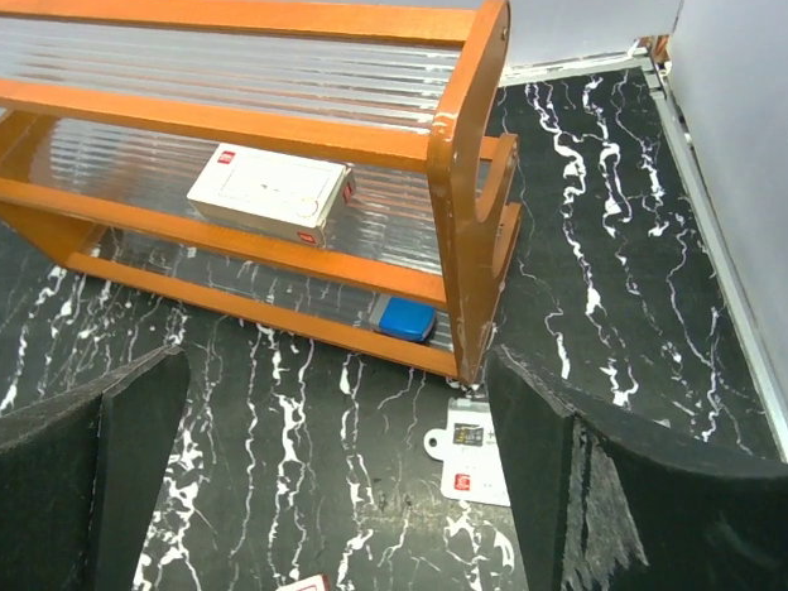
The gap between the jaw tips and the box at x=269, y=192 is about 10.5 in.
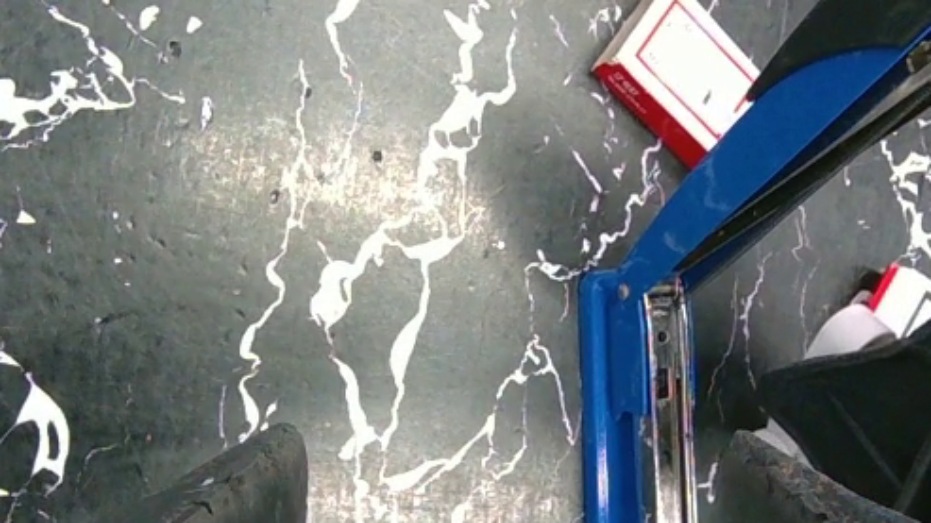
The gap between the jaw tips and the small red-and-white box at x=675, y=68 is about 7.0 in.
